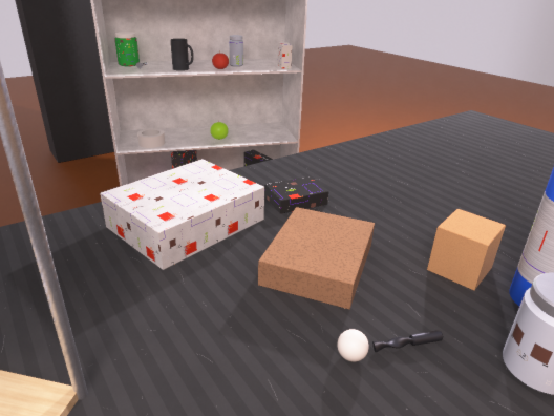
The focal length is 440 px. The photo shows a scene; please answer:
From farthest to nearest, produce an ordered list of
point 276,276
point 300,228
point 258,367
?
point 300,228 → point 276,276 → point 258,367

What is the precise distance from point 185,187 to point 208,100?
144.3cm

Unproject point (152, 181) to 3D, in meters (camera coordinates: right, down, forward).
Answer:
(-0.206, -0.044, 0.724)

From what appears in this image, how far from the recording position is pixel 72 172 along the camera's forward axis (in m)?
2.350

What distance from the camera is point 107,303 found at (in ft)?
1.818

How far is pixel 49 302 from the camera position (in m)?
0.371

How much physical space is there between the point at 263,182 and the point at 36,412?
1.858ft

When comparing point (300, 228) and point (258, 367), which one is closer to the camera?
point (258, 367)

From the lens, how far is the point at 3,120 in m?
0.294

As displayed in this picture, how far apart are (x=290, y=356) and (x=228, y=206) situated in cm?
26.3

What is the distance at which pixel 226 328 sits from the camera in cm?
52.3

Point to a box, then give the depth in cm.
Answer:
(465,248), 58.6 cm

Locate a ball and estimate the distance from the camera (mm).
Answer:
(353,345), 467 mm

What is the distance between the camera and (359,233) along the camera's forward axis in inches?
25.22

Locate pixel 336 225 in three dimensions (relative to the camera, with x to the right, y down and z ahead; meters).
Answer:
(0.089, 0.026, 0.659)

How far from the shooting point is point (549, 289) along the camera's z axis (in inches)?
17.15

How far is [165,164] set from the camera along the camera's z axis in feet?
7.070

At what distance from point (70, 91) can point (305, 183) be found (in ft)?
6.570
